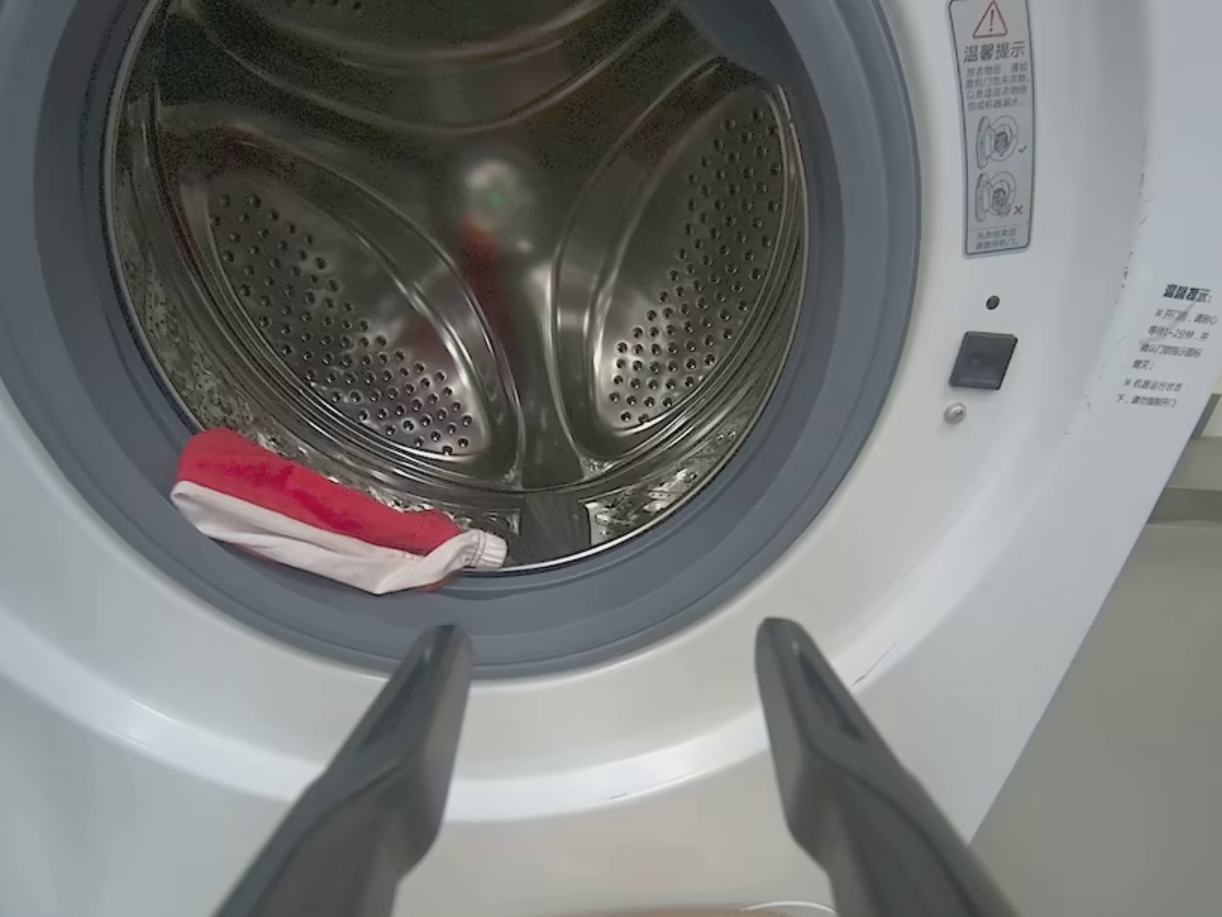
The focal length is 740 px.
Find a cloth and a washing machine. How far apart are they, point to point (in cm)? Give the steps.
Cloth: pixel (259, 501), depth ≈ 33.1 cm
Washing machine: pixel (874, 298), depth ≈ 27.4 cm
Offset across the image ≈ 26.8 cm
Depth offset = 33.1 − 27.4 = 5.7 cm
Straight-line distance = √(offset across the image² + depth offset²) = √(26.8² + 5.7²) = 27.4 cm
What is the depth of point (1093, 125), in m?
0.244
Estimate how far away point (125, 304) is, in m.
0.301
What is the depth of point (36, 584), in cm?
30.2
